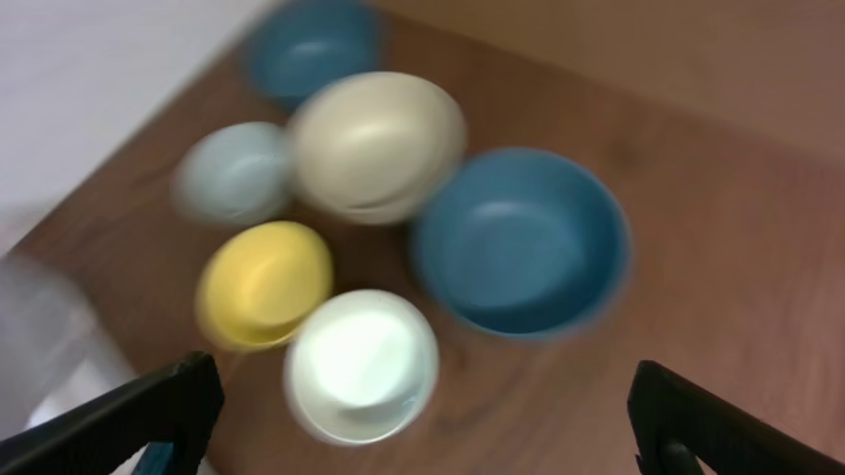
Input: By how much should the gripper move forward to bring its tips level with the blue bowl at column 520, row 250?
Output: 29.6cm
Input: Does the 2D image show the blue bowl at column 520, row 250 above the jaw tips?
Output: Yes
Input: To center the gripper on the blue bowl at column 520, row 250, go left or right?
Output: Right
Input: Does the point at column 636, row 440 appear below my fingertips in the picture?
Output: Yes
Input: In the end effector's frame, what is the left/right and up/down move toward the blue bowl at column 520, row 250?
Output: Right 9.6cm, down 11.1cm
